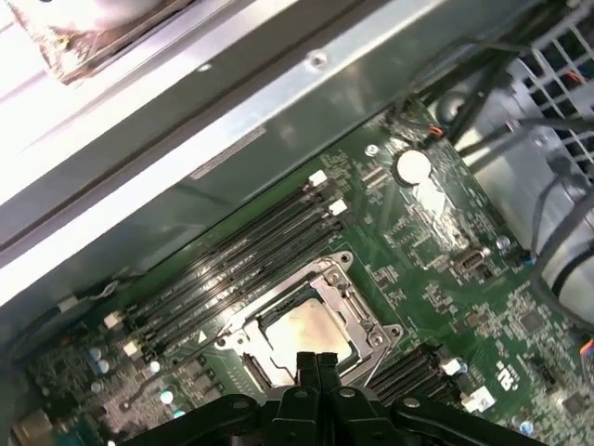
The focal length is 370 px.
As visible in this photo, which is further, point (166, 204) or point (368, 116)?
point (368, 116)

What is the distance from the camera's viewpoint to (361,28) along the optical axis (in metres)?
0.083

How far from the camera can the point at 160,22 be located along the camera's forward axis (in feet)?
0.840

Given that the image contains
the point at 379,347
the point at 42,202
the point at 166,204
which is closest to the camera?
the point at 42,202

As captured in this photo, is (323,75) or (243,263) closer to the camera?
(323,75)

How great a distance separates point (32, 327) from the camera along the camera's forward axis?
0.178m

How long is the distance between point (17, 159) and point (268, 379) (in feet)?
0.764

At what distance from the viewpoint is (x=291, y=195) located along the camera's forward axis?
0.748 feet

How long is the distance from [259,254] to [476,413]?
17.0 cm

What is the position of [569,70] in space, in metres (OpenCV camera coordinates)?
(0.152, -0.087, 0.201)

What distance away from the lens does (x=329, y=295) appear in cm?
22.3

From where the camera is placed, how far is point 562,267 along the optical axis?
240 mm

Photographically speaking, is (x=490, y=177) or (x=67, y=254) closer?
(x=67, y=254)

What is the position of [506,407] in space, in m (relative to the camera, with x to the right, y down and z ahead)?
(0.133, 0.113, 0.229)

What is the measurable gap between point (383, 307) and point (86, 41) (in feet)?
0.869

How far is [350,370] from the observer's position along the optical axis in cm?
22.6

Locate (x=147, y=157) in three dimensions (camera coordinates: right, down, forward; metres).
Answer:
(-0.033, -0.016, 0.083)

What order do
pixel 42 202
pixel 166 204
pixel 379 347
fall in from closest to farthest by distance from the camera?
pixel 42 202, pixel 166 204, pixel 379 347

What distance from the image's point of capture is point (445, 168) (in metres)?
0.231

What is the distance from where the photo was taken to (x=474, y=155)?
246 millimetres

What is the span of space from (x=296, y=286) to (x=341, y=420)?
13.1cm

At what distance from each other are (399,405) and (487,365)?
0.157 metres

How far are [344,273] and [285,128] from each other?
0.115 metres
